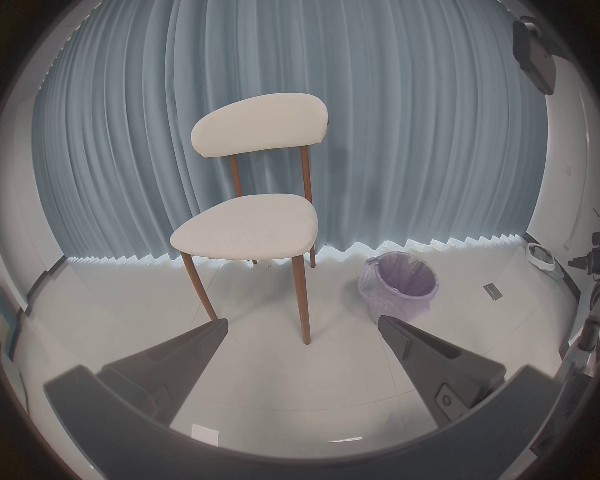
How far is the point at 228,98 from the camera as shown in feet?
1.687

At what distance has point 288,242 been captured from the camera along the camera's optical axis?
0.321 metres

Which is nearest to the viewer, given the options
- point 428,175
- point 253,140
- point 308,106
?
point 308,106

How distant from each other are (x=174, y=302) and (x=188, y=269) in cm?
47.3

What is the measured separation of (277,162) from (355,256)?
26.43 inches

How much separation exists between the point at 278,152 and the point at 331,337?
779 mm

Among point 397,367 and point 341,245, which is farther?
point 341,245

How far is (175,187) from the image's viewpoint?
0.698 m

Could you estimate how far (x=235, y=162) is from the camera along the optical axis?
596mm

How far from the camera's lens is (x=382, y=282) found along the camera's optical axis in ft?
1.492

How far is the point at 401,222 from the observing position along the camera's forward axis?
0.875 metres

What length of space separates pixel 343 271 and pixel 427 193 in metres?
0.683

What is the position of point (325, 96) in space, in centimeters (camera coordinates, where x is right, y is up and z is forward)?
(11.2, 63.0, 55.7)

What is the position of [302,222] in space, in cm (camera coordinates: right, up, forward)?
(0.6, 4.3, 37.9)

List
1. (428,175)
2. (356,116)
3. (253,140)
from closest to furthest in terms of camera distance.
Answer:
(253,140), (356,116), (428,175)

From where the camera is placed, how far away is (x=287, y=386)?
1.336ft

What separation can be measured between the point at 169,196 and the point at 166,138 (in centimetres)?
29.9

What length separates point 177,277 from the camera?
0.804 m

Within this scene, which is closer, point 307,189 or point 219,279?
point 307,189

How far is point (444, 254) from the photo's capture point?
2.828 feet

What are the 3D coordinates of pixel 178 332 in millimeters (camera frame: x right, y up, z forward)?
(-523, -396, 535)

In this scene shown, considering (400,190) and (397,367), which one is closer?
(397,367)

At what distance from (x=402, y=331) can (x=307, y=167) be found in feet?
1.965
